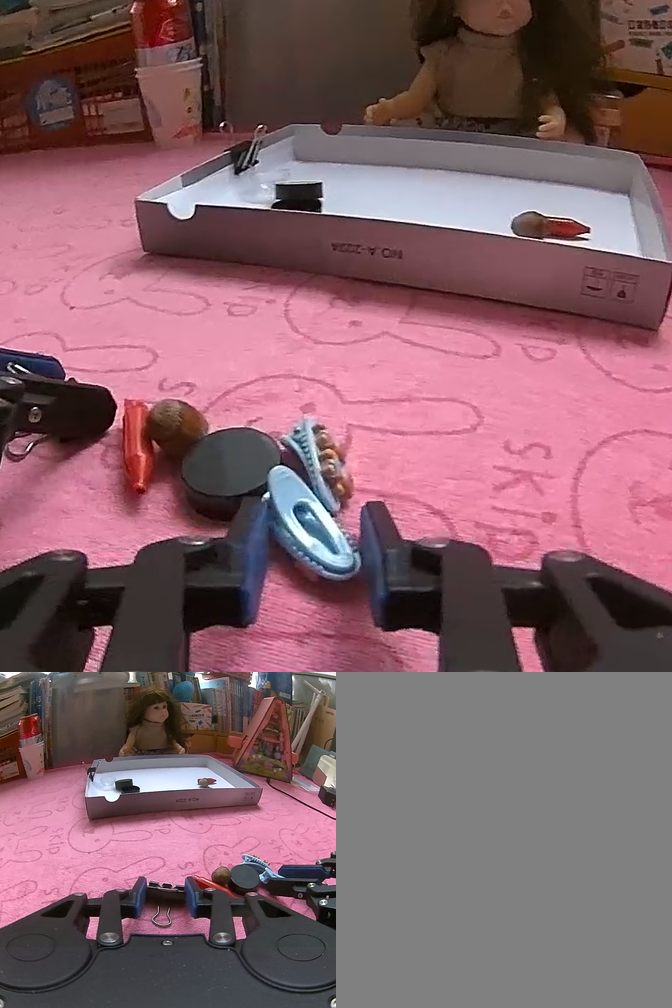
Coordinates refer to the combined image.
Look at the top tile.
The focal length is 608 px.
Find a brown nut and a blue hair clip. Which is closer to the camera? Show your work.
Brown nut: pixel (176, 426), depth ≈ 20.0 cm
Blue hair clip: pixel (311, 530), depth ≈ 16.3 cm
Depths: 16.3 < 20.0
Closer: blue hair clip
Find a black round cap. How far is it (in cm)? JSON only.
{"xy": [232, 473], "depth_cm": 18.9}
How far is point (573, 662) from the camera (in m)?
0.068
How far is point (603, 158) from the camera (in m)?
0.422
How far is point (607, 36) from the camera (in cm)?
48.5
